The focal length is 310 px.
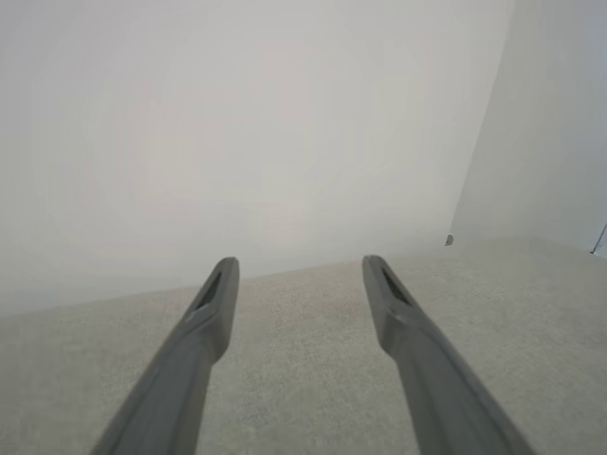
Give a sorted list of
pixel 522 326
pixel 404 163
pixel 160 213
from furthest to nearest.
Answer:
pixel 404 163, pixel 160 213, pixel 522 326

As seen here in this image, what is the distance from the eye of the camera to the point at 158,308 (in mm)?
302

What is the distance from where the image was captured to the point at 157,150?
394 millimetres

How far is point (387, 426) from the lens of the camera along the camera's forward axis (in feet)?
0.658

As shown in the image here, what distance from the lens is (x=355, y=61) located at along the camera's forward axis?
460 mm

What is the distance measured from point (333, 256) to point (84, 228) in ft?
1.303

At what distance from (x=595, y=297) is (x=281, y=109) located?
1.491 ft

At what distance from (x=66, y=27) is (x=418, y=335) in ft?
1.350

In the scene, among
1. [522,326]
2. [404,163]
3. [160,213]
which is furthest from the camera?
[404,163]

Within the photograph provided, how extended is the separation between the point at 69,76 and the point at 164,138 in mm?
113

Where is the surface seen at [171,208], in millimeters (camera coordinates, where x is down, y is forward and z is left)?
(-28, 433, 184)

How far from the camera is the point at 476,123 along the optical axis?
64.0cm

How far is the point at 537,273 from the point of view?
0.399 m

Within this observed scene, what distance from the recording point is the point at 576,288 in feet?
1.215

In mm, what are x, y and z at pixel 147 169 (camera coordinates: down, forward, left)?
(-76, 399, 203)

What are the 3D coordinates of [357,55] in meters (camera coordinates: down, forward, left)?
(-0.258, 0.456, -0.080)

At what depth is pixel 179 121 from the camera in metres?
0.390

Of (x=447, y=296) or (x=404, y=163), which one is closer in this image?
(x=447, y=296)

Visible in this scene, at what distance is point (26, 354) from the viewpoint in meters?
0.244

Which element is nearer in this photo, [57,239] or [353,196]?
[57,239]

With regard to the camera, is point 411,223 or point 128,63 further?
point 411,223

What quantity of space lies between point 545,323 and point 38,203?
0.569 m

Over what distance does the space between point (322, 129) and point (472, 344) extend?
0.353 metres
